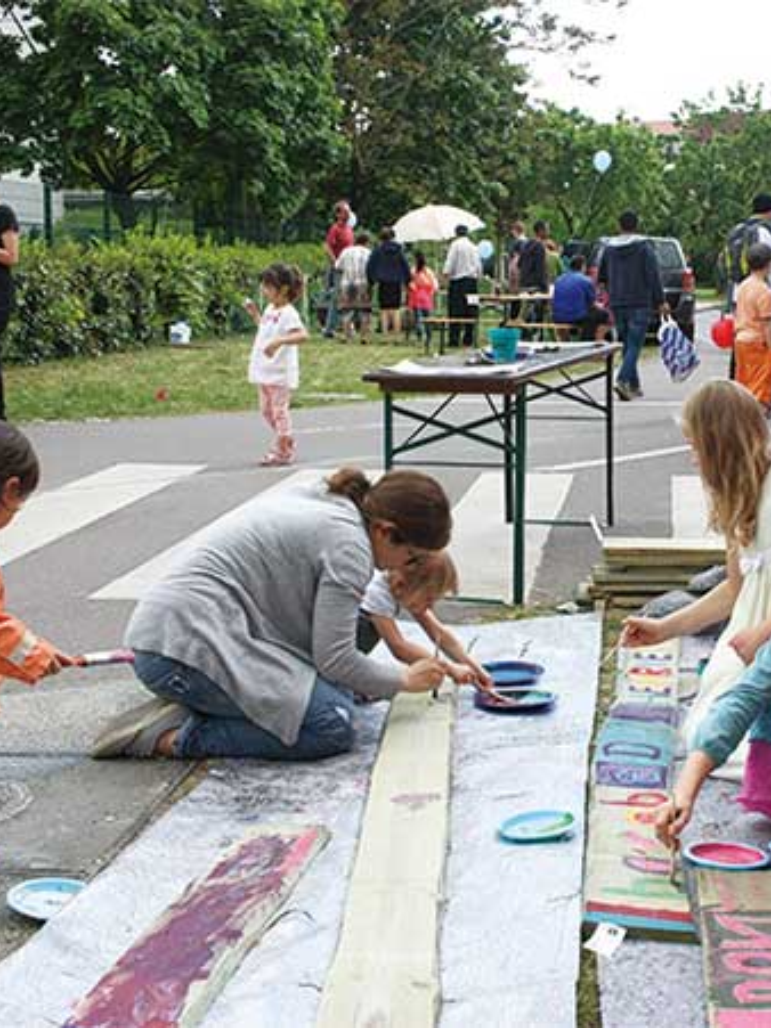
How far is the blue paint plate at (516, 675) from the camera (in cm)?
586.7
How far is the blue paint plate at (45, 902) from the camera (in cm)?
392.0
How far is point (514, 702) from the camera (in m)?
5.512
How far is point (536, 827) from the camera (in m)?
4.379
